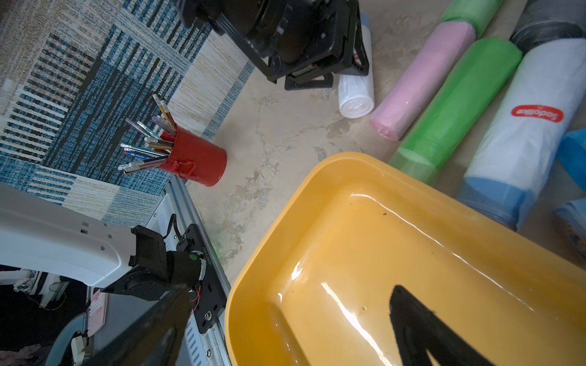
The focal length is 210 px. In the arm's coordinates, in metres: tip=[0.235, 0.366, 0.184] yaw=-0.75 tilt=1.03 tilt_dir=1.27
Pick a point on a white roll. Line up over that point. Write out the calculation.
White roll: at (515, 153)
Going straight down, the gripper lands at: (381, 289)
Offset right in the picture ≈ 0.125 m
Offset up in the picture ≈ 0.093 m
Picture right, in the arm's axes = (cos(yaw), sin(yaw)) = (cos(-0.75), sin(-0.75)) = (0.732, -0.682)
Picture up, in the arm's axes = (-sin(yaw), cos(yaw)) = (0.682, 0.732)
Move = offset right × picture right + offset up × picture up = 0.125 × (0.732, -0.682) + 0.093 × (0.682, 0.732) = (0.155, -0.017) m
New position = tip + move = (0.235, 0.366) + (0.155, -0.017) = (0.390, 0.349) m
Distance to move = √(0.155² + (-0.017)²) = 0.156 m
Already lined up (within 0.02 m)? 0.156 ≥ 0.02, so no
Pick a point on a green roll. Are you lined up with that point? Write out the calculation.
Green roll: at (481, 73)
Going straight down, the gripper lands at: (381, 289)
Offset right in the picture ≈ 0.129 m
Offset up in the picture ≈ 0.177 m
Picture right, in the arm's axes = (cos(yaw), sin(yaw)) = (cos(-0.75), sin(-0.75)) = (0.732, -0.682)
Picture up, in the arm's axes = (-sin(yaw), cos(yaw)) = (0.682, 0.732)
Move = offset right × picture right + offset up × picture up = 0.129 × (0.732, -0.682) + 0.177 × (0.682, 0.732) = (0.215, 0.042) m
New position = tip + move = (0.235, 0.366) + (0.215, 0.042) = (0.450, 0.408) m
Distance to move = √(0.215² + 0.042²) = 0.219 m
Lined up (within 0.02 m)? 0.219 ≥ 0.02, so no
